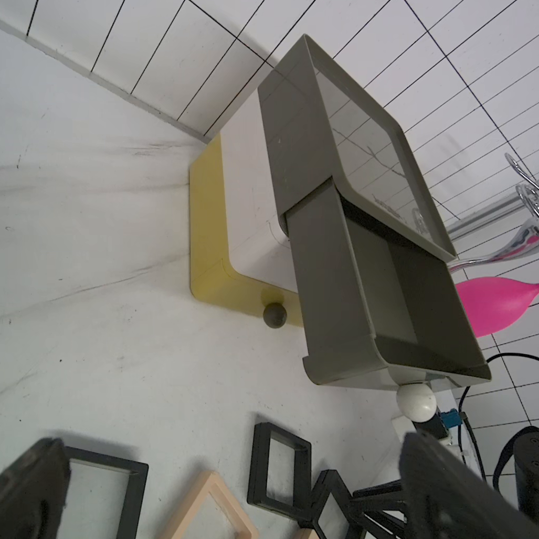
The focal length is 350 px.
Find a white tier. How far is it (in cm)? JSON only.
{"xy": [249, 205], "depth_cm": 34.7}
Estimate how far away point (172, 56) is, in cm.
47.4
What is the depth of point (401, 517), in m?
0.39
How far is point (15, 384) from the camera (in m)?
0.26
